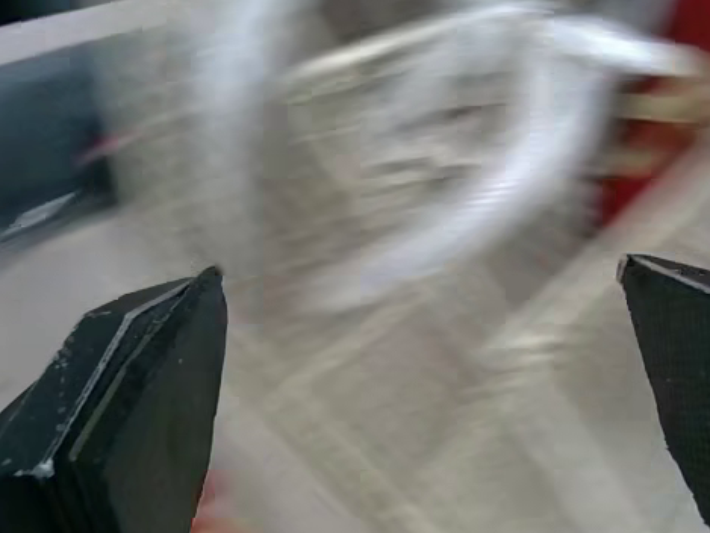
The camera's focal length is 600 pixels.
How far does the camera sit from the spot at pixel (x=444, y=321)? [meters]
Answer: 0.320m
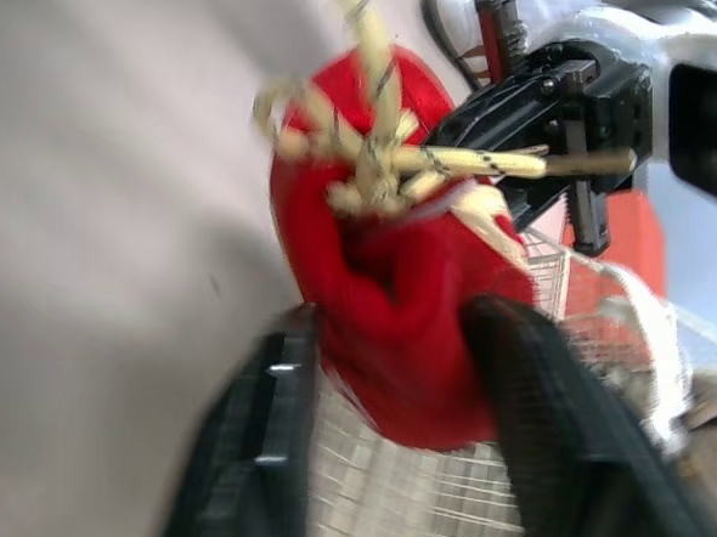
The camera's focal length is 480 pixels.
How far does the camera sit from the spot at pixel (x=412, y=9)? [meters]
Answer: 0.453m
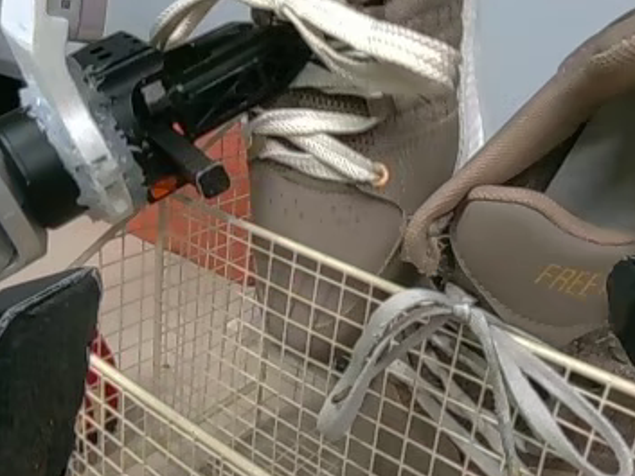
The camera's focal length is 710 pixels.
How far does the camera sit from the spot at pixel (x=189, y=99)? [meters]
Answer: 0.237m
